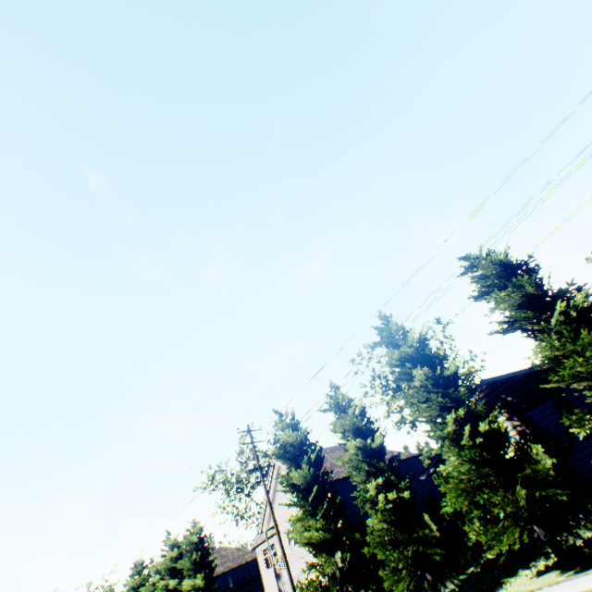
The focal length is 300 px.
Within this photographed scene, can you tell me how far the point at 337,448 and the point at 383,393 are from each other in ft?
28.1

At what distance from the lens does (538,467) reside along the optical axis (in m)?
10.8

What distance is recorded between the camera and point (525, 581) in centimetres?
1096

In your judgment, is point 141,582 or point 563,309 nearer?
point 563,309

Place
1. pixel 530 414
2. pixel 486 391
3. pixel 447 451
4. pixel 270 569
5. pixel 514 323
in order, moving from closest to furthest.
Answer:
pixel 514 323, pixel 447 451, pixel 530 414, pixel 486 391, pixel 270 569

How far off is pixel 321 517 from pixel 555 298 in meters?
17.0

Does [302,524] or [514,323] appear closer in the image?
[514,323]

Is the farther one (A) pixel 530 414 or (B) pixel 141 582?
(B) pixel 141 582

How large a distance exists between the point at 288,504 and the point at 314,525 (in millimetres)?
2569

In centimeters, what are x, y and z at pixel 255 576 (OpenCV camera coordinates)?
(-754, 5261, 5547)

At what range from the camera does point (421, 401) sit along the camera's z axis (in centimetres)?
1399

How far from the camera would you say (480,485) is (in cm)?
1259

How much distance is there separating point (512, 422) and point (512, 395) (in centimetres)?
132

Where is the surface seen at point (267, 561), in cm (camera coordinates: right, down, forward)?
(-339, 3181, 3553)

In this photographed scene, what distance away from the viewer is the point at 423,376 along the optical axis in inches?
571

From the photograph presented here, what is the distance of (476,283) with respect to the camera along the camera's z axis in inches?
521

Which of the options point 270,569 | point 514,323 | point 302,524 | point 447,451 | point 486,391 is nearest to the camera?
point 514,323

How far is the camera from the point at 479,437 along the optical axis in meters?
11.9

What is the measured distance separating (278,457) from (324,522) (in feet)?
15.2

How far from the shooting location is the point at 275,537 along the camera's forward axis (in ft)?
111

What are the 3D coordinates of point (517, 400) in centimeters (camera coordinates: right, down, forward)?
(1125, 528, 1503)

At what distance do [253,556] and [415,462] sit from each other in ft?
153

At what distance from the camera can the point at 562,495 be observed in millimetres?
10648
